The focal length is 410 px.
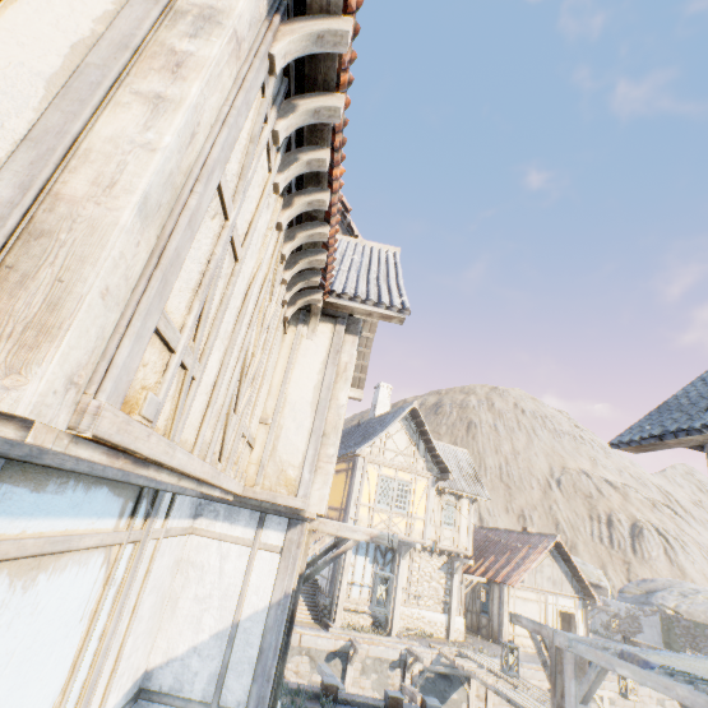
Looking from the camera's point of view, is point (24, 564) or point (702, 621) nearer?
point (24, 564)

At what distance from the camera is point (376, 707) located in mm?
10822

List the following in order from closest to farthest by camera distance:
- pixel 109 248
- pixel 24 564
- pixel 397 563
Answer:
pixel 109 248, pixel 24 564, pixel 397 563

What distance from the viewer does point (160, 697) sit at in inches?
198

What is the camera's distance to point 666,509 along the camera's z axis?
246 feet

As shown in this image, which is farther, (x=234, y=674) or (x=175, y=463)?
(x=234, y=674)

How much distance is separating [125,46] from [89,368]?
153 centimetres

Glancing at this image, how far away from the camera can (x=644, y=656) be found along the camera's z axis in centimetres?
631

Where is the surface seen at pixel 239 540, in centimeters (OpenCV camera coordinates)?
(-161, 256, 574)

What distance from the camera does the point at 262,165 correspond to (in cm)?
299

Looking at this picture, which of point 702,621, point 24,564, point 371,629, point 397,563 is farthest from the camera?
point 702,621

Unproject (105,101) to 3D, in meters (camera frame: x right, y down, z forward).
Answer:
(-1.10, -1.11, 1.70)

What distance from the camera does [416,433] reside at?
67.6 ft

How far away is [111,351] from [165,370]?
1.73 ft

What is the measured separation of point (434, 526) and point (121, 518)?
21981 millimetres

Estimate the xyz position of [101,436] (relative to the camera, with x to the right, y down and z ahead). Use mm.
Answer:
(-957, 310, 1520)

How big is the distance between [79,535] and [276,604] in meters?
3.59

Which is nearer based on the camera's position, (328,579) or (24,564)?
(24,564)

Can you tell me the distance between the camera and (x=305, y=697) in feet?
32.9

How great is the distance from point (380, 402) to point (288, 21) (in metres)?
23.2

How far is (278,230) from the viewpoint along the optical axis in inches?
157

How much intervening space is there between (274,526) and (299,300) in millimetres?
3235

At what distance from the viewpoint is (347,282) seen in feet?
22.2
